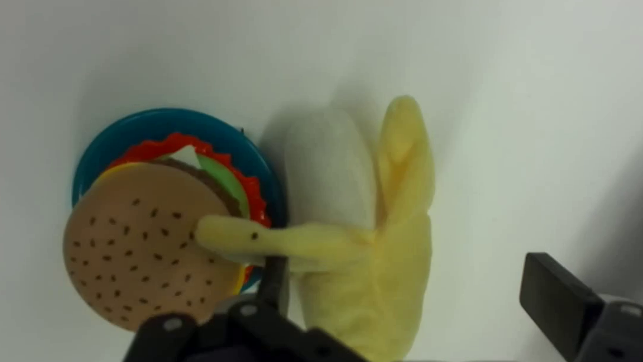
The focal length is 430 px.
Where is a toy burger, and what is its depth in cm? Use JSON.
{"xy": [143, 272], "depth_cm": 15.2}
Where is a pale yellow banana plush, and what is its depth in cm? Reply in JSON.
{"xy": [361, 265], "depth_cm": 16.6}
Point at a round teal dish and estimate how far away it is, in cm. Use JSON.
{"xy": [148, 125], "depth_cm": 19.0}
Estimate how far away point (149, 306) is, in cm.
15.7
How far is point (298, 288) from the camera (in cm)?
18.1
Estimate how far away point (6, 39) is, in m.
0.188
